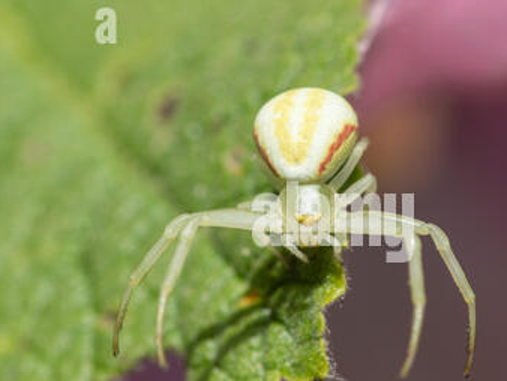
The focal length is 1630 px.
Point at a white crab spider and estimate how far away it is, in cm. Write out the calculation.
Position in the image: (308, 206)
Endpoints: (176, 218), (446, 236)
Size in the image = sqrt((446 - 176)^2 + (236 - 218)^2) = 271 px
Real size: about 1.6 cm
Depth = focal length * real size / size in the image = 1630 * 1.6 / 271 = 9.6 cm
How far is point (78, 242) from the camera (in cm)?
11.1
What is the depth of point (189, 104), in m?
0.112
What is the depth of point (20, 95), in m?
0.123
